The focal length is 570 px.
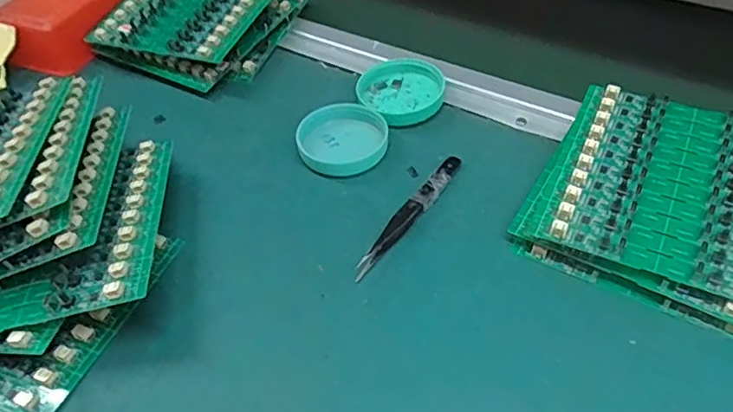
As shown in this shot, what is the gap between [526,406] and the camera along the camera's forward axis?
10.98 inches

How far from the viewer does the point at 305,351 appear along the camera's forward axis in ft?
1.021

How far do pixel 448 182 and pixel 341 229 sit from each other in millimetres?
79

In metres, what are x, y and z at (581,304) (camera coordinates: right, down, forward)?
(0.120, 0.055, 0.317)

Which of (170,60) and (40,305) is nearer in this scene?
(40,305)

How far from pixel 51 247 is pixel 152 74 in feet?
0.787

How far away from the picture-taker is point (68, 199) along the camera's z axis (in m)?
0.304

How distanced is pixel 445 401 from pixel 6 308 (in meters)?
0.235

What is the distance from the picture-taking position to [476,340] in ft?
1.004

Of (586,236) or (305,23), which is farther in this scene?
(305,23)

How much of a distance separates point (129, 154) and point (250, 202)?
8.9 centimetres

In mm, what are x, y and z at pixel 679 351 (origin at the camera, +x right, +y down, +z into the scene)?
(161, 75, 292)

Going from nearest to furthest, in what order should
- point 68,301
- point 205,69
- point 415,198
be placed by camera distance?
point 68,301 < point 415,198 < point 205,69

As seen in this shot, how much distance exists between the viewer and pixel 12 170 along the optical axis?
31.2 centimetres

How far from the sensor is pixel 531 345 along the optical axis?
0.303 metres

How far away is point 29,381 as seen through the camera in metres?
0.300

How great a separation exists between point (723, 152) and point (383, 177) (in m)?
0.210

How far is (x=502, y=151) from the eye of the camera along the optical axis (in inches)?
15.75

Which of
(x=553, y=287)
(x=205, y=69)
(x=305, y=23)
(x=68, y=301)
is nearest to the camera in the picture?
(x=68, y=301)

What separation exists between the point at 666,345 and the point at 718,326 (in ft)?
0.103

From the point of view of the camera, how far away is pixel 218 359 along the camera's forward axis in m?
0.312

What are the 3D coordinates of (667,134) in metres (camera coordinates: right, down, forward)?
(0.191, -0.045, 0.362)

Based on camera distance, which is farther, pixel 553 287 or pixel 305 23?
pixel 305 23
